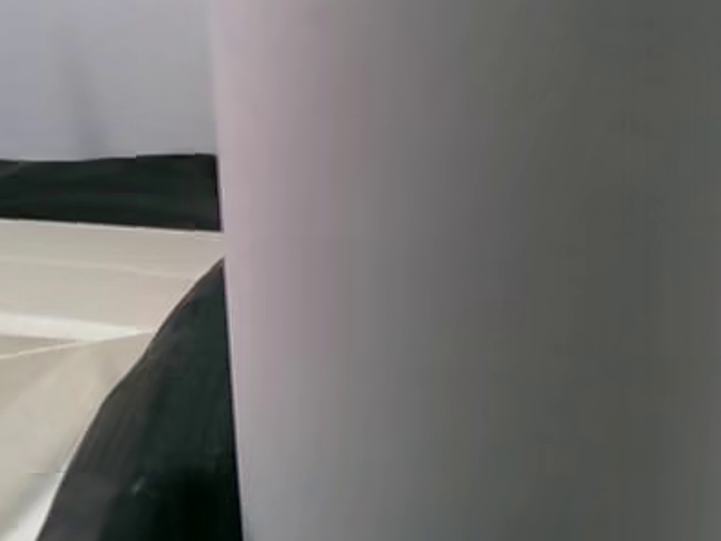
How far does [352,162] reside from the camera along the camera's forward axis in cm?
5.1

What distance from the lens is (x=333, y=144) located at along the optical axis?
51 millimetres

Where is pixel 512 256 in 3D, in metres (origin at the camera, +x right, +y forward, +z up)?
(0.010, 0.051, 0.001)

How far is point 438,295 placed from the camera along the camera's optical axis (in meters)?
0.05

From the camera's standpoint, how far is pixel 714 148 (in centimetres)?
4.7

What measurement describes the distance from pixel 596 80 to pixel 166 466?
0.04m

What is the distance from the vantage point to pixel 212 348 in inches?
2.70

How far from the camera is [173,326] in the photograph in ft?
0.24

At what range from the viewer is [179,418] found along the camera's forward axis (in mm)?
62

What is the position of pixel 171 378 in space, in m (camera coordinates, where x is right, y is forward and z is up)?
(-0.016, 0.066, -0.009)

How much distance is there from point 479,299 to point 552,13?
2.0cm

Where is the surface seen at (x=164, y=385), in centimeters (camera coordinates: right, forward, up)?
(-1.7, 6.5, -1.0)

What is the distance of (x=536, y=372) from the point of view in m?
0.05

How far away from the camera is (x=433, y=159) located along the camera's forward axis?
49 mm
